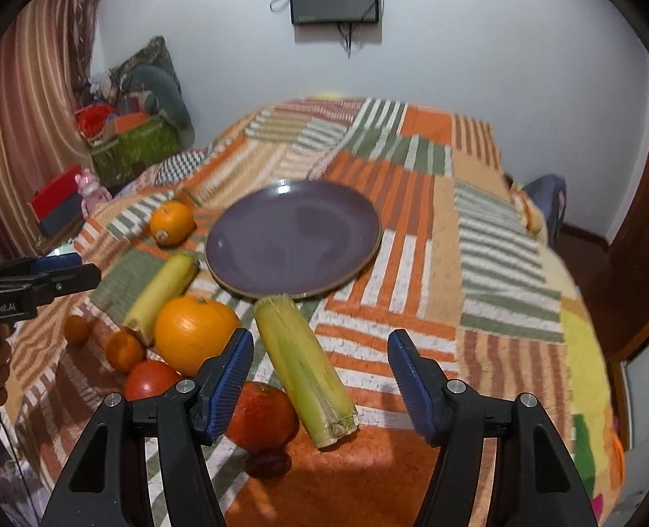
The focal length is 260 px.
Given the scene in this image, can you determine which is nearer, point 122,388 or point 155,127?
point 122,388

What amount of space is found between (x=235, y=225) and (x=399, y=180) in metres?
0.250

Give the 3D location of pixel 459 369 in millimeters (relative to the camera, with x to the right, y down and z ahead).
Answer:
(101, 78, 166)

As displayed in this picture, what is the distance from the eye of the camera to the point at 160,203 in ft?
1.234

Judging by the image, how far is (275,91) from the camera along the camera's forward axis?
1.156m

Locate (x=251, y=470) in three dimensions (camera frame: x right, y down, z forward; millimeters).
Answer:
(-41, 119, 112)

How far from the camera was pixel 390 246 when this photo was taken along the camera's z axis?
270mm

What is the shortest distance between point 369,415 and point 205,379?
0.391ft

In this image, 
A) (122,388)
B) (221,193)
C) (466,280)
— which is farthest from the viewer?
(221,193)

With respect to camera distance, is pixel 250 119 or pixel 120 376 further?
pixel 250 119

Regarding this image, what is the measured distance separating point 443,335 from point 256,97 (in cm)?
146.1

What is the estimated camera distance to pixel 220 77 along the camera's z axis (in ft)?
3.672

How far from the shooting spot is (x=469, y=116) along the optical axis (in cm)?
101.5

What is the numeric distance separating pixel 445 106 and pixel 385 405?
4.409 feet

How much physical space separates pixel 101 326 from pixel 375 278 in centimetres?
28.9

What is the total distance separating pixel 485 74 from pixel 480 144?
846mm

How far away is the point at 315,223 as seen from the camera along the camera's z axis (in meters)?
0.298

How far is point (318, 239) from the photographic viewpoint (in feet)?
0.917

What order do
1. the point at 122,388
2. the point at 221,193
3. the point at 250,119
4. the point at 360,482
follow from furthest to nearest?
the point at 250,119 → the point at 221,193 → the point at 122,388 → the point at 360,482

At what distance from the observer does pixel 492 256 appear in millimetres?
257

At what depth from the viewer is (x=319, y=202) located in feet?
1.055

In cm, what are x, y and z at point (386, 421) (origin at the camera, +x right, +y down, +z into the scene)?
(4.0, 10.1, 14.5)

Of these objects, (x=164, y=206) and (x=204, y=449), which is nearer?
(x=204, y=449)
